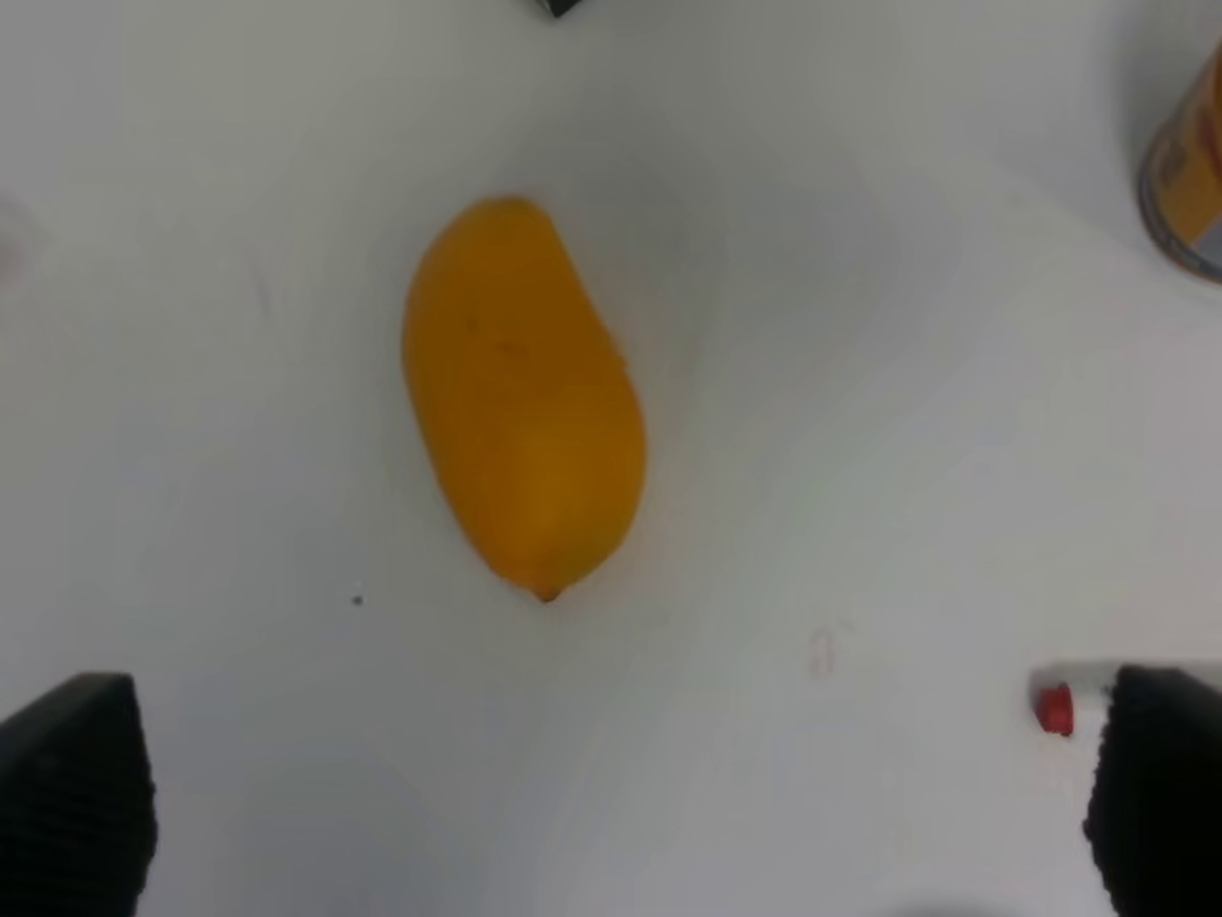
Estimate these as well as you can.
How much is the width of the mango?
about 6 cm
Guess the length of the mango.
about 11 cm
